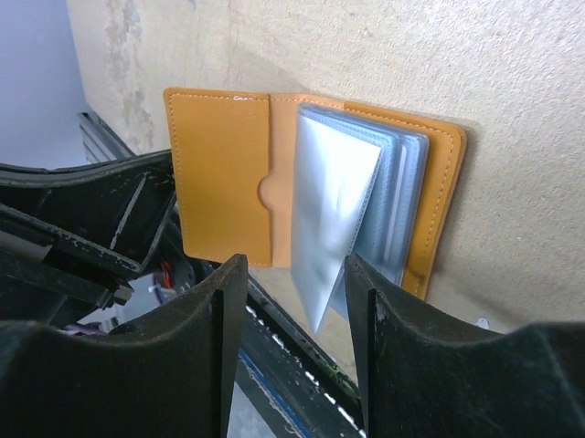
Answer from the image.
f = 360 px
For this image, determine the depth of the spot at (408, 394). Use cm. 6.5 centimeters.
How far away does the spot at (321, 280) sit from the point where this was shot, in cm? 17.8 centimeters.
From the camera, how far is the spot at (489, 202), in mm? 125 millimeters.
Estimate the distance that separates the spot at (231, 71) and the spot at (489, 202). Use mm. 168 millimeters.
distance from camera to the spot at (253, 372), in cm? 31.4 centimeters.
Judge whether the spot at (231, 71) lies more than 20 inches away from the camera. No.
